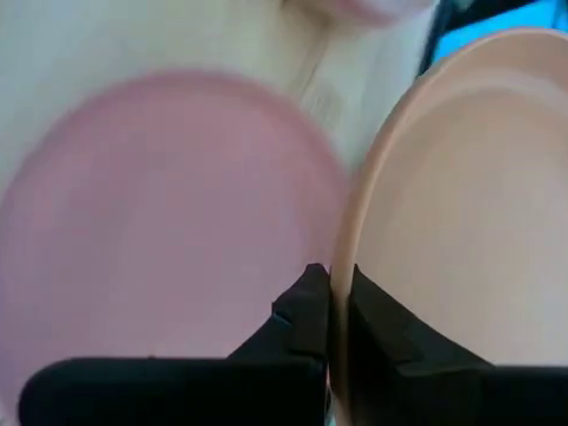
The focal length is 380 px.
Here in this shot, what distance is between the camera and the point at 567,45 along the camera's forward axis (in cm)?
12.8

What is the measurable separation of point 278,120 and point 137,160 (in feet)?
0.302

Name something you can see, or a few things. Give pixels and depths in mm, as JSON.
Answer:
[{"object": "pink plate", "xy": [148, 225], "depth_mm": 187}]

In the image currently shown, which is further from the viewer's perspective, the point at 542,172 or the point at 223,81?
the point at 223,81

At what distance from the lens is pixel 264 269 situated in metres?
0.232

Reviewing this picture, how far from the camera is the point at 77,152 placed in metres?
0.166

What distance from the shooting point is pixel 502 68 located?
12.6 cm

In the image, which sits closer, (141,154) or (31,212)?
(31,212)

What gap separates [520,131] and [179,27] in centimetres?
16.4

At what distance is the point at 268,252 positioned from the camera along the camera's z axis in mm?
234

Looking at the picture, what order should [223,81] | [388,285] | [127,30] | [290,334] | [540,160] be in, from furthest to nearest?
[223,81] > [127,30] > [540,160] > [388,285] > [290,334]

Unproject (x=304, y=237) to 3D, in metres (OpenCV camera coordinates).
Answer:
(0.014, 0.016, 0.253)

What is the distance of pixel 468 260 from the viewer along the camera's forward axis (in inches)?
5.19

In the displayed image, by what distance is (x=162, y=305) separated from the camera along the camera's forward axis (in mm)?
192

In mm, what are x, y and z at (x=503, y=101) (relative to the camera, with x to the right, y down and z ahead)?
(76, -39, 133)

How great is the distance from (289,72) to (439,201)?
0.151m

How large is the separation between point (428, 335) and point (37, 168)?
6.37 inches

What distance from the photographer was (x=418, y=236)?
0.122 metres
